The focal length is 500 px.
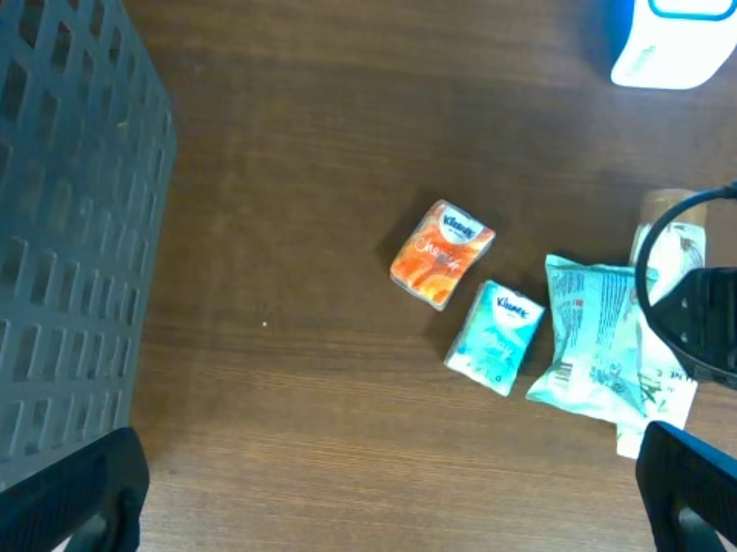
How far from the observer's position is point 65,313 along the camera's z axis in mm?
286

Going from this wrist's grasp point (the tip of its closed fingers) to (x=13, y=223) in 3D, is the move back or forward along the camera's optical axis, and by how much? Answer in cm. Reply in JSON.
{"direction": "forward", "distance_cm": 13.6}

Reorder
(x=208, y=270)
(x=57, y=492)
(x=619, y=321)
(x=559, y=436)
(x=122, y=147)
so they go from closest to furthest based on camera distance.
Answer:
(x=57, y=492), (x=122, y=147), (x=619, y=321), (x=559, y=436), (x=208, y=270)

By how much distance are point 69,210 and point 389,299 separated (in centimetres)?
23.0

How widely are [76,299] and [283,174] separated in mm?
198

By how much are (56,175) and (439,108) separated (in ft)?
1.006

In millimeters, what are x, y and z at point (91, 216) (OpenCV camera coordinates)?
(-163, -35, 302)

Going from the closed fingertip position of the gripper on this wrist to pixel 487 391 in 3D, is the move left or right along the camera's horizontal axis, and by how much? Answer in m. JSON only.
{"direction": "right", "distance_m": 0.091}

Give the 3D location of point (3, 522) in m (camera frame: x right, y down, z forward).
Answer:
(-0.046, 0.031, 0.065)

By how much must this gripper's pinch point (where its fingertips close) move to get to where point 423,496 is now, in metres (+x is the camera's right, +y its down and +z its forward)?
(0.038, 0.136, 0.286)

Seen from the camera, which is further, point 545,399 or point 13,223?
point 545,399

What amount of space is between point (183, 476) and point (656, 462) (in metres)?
0.378

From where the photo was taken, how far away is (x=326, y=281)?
0.416m

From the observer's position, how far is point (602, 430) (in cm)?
38.6

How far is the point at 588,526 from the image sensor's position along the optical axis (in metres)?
0.373

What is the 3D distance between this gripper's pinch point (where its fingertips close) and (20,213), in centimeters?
22.4

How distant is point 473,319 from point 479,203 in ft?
0.359

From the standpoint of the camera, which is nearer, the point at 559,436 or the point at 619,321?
the point at 619,321

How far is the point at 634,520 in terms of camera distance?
1.221ft

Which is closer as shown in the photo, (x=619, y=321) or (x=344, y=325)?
(x=619, y=321)

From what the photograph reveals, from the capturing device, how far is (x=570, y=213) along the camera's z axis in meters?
0.422

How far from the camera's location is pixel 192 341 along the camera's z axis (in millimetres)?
409

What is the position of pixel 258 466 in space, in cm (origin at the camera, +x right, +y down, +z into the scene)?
(-8.4, 14.7, 38.8)

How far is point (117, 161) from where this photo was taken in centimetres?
32.9

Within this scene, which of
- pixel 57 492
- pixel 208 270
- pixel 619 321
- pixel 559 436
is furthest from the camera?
pixel 208 270

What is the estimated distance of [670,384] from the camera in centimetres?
35.4

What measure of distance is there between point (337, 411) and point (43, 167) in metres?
0.254
